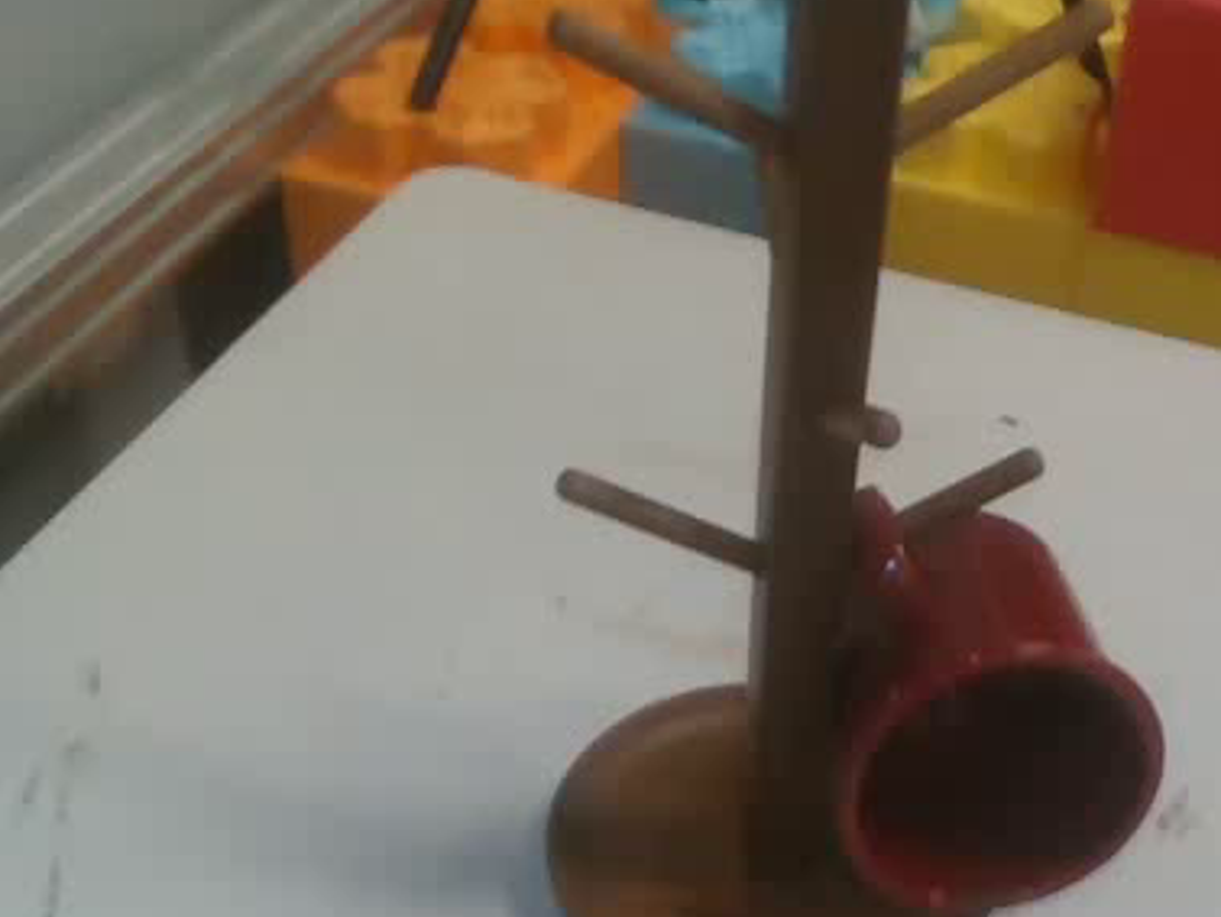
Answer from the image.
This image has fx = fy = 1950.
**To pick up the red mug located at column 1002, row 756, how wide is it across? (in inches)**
3.5 in

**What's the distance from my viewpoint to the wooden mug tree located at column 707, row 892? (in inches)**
24.5 in

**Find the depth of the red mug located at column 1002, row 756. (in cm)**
64.5 cm

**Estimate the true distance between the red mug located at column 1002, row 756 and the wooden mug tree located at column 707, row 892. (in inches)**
4.2 in

